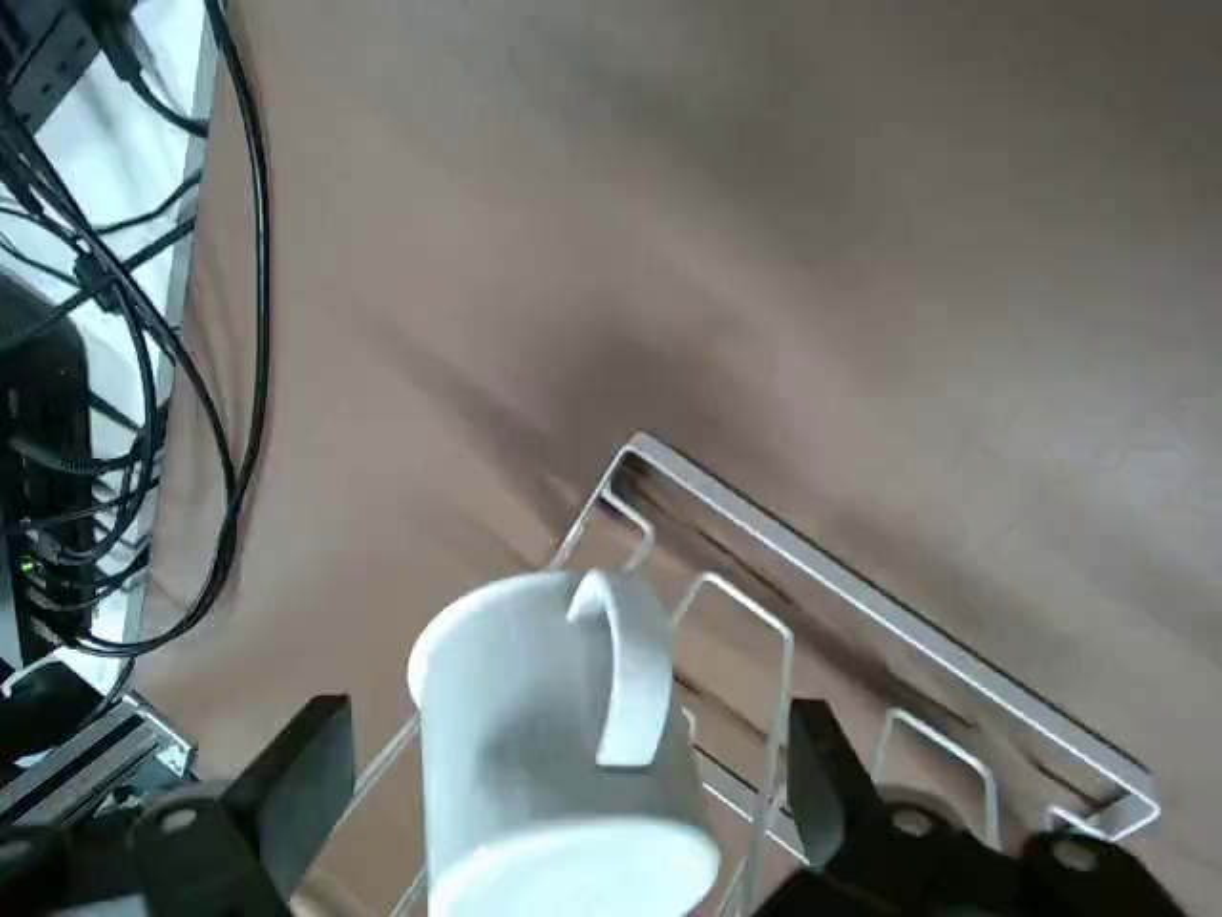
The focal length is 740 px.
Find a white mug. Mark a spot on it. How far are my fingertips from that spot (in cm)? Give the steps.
Where the fingertips would meet: pixel (575, 709), depth ≈ 15.6 cm
White mug: pixel (564, 757), depth ≈ 14.9 cm
Forward = object depth − fingertip depth = 14.9 − 15.6 = -0.7 cm
Right of the fingertips ≈ -0.2 cm
Down from the fingertips ≈ 0.8 cm
Distance = √(forward² + right² + down²) = √((-0.7)² + (-0.2)² + 0.8²) = 1.1 cm
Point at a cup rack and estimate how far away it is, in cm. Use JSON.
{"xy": [900, 619], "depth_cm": 26.7}
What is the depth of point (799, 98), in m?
0.214
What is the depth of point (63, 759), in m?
0.515
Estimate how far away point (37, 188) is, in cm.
29.9
